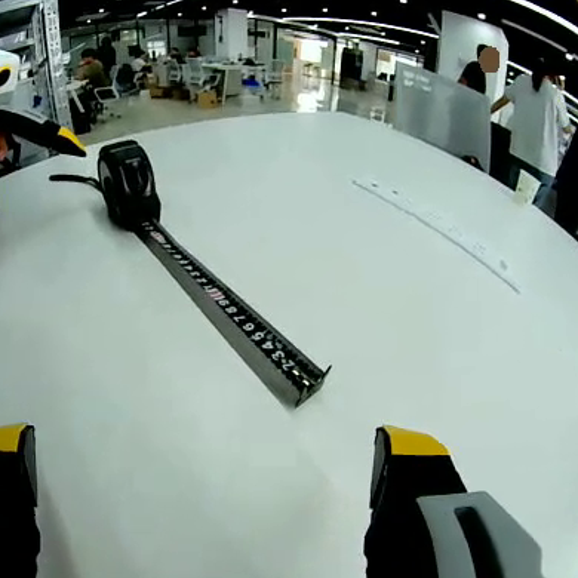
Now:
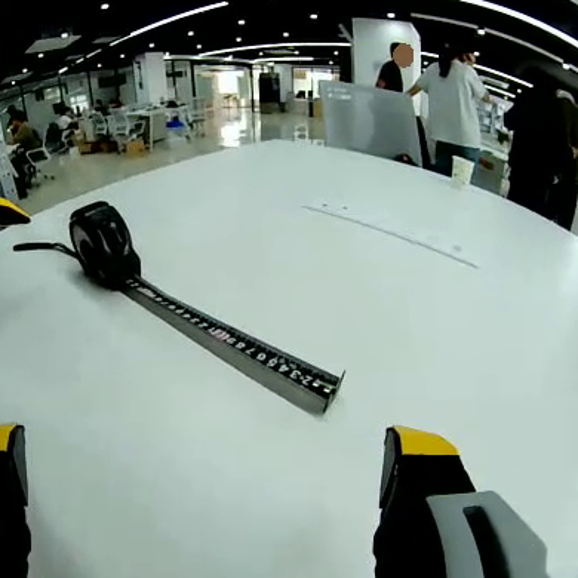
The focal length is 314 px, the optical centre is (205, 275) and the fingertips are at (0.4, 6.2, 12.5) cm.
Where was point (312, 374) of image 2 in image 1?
[296, 360]
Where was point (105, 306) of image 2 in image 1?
[118, 244]
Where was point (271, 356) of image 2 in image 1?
[260, 329]
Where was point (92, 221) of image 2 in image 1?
[116, 158]
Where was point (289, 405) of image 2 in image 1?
[263, 387]
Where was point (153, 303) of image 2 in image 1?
[161, 249]
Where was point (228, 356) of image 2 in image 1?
[217, 319]
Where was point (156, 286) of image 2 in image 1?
[169, 233]
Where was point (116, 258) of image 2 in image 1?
[135, 198]
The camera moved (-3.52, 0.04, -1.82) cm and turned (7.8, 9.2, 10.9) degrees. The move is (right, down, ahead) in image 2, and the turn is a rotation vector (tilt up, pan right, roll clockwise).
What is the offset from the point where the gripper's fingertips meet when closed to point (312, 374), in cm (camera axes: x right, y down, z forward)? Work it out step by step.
In image 1: (296, 360)
Lens distortion: too large to triangulate
Estimated depth: about 19.9 cm
Right of the camera: about 7.3 cm
Down from the camera: about 6.8 cm
From the fingertips = (right, down, depth) - fingertips = (7.3, 6.8, 19.9) - (0.4, 6.2, 12.5) = (6.9, 0.6, 7.4) cm
Between the fingers? no
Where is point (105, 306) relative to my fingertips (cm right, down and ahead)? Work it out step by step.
In image 1: (118, 244)
Lens distortion: small
Without the rotation = (118, 244) rotated by (-7.8, -9.2, -10.9) degrees = (60, 309)
Shift in x = 60 - 105 = -45 px
Pixels from centre = 60 - 205 = -145 px
Depth = (focal length * move right - pixels from centre * move ahead) / shift = (314 * (-3.52) - (-145) * (-1.82)) / (-45) = (-1105.28 - 263.9) / (-45) = -1369.18 / (-45) = 30.4 cm
Right of the camera: about -10.0 cm
Down from the camera: about 3.1 cm
From the fingertips = (right, down, depth) - fingertips = (-10.0, 3.1, 30.4) - (0.4, 6.2, 12.5) = (-10.4, -3.1, 17.9) cm
Between the fingers? no
